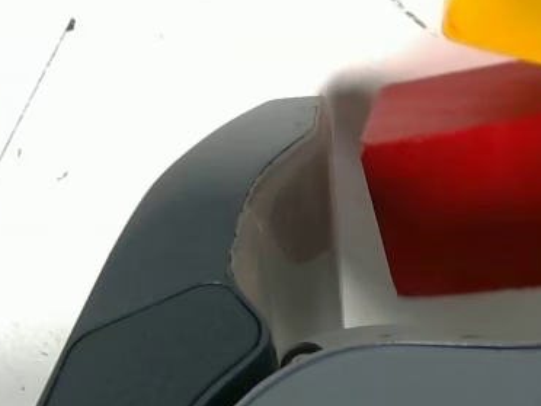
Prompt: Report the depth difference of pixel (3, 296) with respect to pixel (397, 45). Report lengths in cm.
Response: approx. 9.2 cm

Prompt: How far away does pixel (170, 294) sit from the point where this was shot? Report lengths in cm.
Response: approx. 7.8 cm

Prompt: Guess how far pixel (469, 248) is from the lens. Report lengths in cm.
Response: approx. 12.1 cm

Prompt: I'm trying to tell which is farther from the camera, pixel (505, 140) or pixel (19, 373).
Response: pixel (19, 373)

